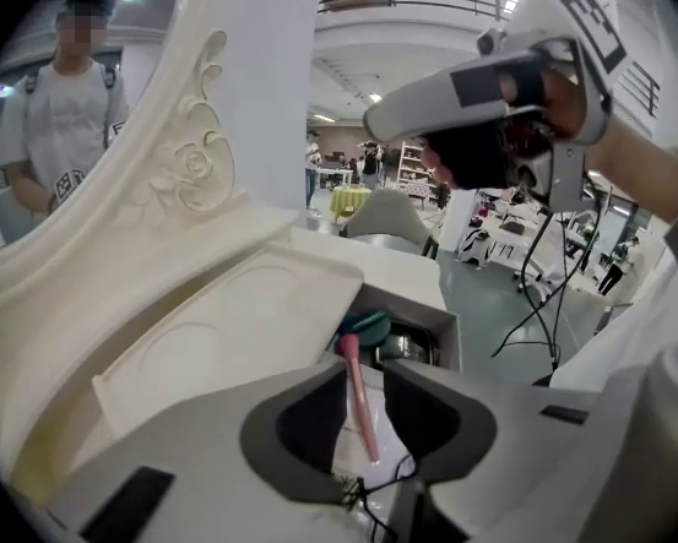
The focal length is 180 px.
what is distance of the box located at <446, 322> to the camera
Use inches. Answer in JSON. Answer: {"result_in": 7.4}
Compute the norm of the vector from the box located at <446, 322> to the spot at <283, 311>. Use inches. Answer in JSON. Answer: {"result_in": 6.9}
Is the spot at <410, 394> more remote from the camera than the spot at <272, 267>? Answer in JSON. Answer: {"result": false}
